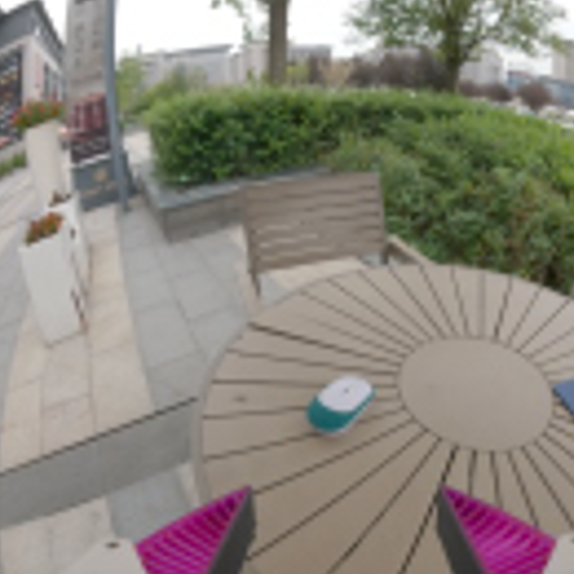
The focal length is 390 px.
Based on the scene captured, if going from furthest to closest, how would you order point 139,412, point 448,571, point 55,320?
point 55,320 > point 139,412 > point 448,571

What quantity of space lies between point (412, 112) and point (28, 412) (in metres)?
4.05

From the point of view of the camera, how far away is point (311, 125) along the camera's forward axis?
137.33 inches

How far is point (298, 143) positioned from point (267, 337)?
10.612ft

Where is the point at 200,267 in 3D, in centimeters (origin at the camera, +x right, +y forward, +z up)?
(-61.4, 270.5, 15.3)

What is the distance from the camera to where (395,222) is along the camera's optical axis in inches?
102.10

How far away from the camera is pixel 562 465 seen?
34.7 centimetres

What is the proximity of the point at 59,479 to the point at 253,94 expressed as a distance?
3211 millimetres

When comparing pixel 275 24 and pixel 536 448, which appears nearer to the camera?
pixel 536 448

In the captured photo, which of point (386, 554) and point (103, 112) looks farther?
point (103, 112)

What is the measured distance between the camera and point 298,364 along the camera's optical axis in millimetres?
573

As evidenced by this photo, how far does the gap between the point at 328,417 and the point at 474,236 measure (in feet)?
6.76

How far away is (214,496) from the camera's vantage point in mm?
382

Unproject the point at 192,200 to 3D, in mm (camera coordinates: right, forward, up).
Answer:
(-803, 3121, 731)

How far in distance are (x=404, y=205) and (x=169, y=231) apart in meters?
1.89

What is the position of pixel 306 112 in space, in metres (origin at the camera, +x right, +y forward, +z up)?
(0.130, 3.425, 1.675)

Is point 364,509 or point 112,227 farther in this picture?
point 112,227

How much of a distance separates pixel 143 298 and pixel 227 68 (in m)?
3.78

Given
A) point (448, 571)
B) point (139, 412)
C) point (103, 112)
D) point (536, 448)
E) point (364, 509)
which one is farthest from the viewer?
point (103, 112)

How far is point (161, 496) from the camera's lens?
3.807ft

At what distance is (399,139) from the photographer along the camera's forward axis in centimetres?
297.2

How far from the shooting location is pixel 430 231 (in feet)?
8.10

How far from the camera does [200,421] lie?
48.7 cm
